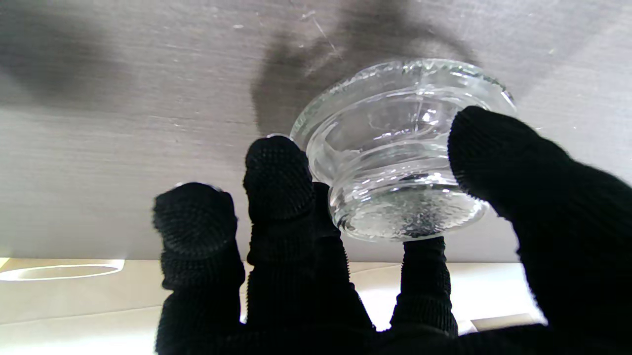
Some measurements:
Along the camera's viewing axis, the spot at column 502, row 305 is 35.0 centimetres out.
The vector from the spot at column 502, row 305 to the spot at column 138, row 221 has a length of 42.9 centimetres.
The Euclidean distance from the spot at column 104, row 153 to the spot at column 571, row 142 measures 24.7 centimetres.
The spot at column 138, row 221 has a depth from the camera of 22.1 centimetres.
The distance between the lens and the spot at column 491, row 163 is 6.6 centimetres.
